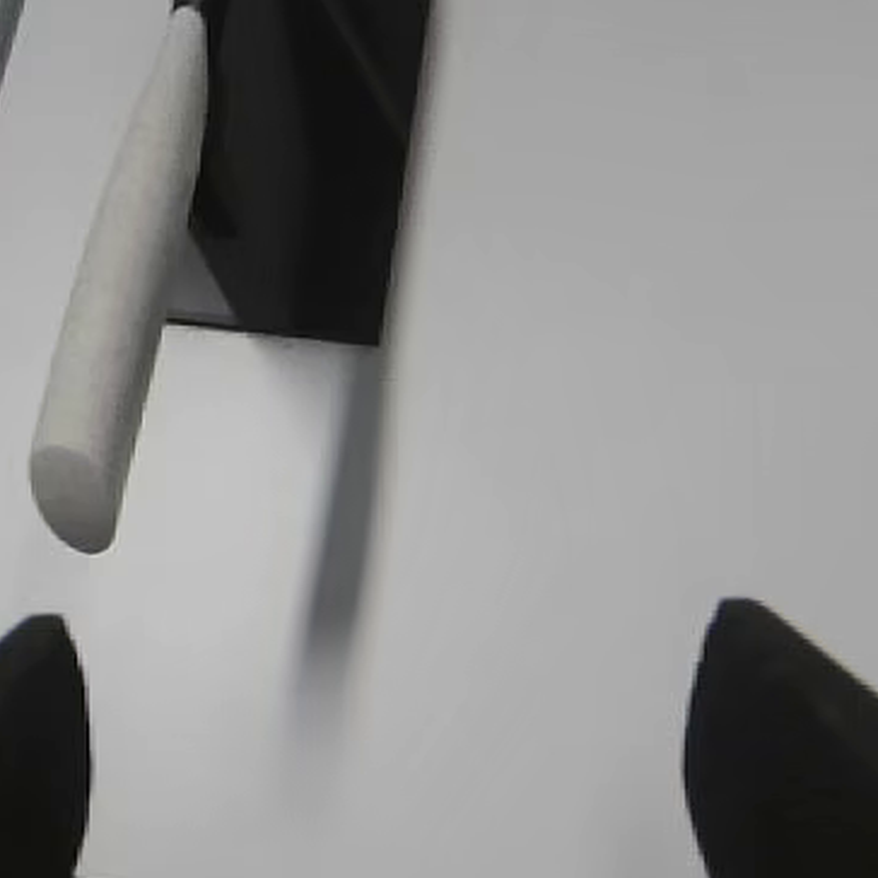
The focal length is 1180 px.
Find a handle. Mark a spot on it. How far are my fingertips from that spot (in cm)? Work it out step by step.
Where the fingertips would meet: at (391, 701), depth ≈ 12.1 cm
Handle: at (104, 355), depth ≈ 25.4 cm
Ahead = object depth - fingertip depth = 25.4 - 12.1 = 13.3 cm
Right of the fingertips ≈ -6.3 cm
Down from the fingertips ≈ -4.6 cm
Total distance = √(ahead² + right² + down²) = √(13.3² + (-6.3)² + (-4.6)²) = 15.4 cm
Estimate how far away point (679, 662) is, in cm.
37.4
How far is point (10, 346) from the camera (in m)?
0.415
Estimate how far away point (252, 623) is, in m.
0.386
